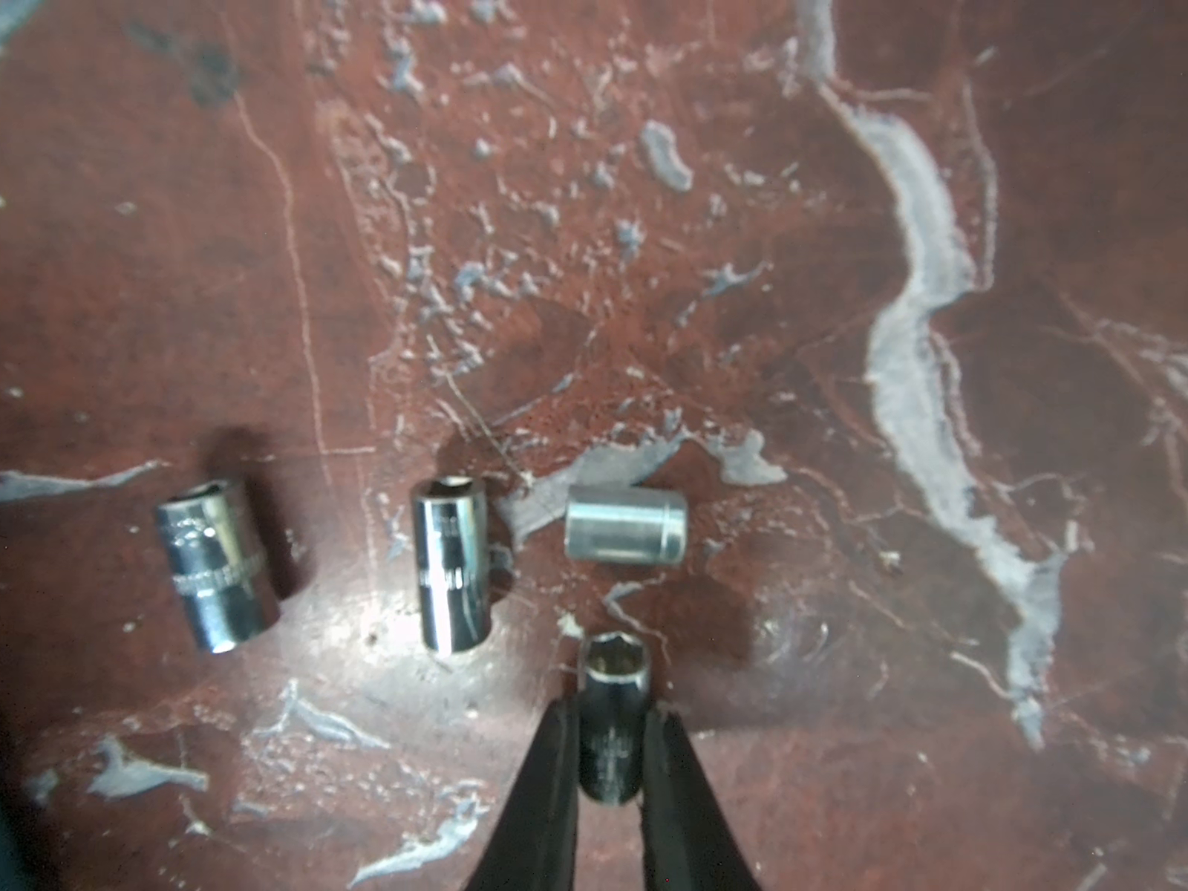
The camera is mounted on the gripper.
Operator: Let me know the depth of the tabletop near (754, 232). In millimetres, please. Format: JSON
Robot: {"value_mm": 77}
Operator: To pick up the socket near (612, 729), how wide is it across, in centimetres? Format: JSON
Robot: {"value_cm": 1.2}
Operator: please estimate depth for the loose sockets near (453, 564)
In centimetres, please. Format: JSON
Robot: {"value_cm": 8.0}
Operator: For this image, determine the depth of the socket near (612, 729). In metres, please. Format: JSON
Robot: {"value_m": 0.086}
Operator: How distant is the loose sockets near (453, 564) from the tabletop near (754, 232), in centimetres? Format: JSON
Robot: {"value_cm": 6.8}
